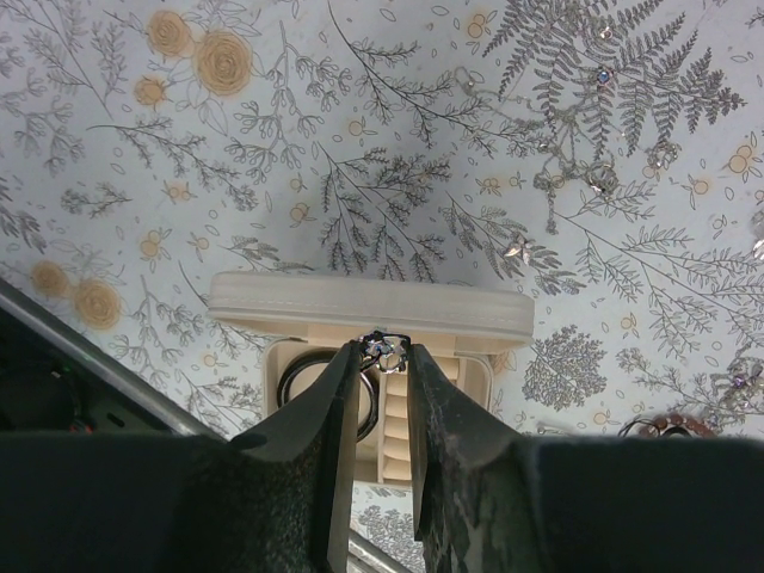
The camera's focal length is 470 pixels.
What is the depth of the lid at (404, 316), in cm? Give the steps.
True size ≈ 14.6 cm
Edge pixels: (209, 299), (531, 328)
Size in pixels = √((531 − 209)² + (328 − 299)²) = 323 px
Depth = focal length × true size / size in pixels = 470 × 14.6 / 323 = 21.2 cm
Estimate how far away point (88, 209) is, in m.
0.336
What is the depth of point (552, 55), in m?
0.282
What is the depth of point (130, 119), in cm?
31.8
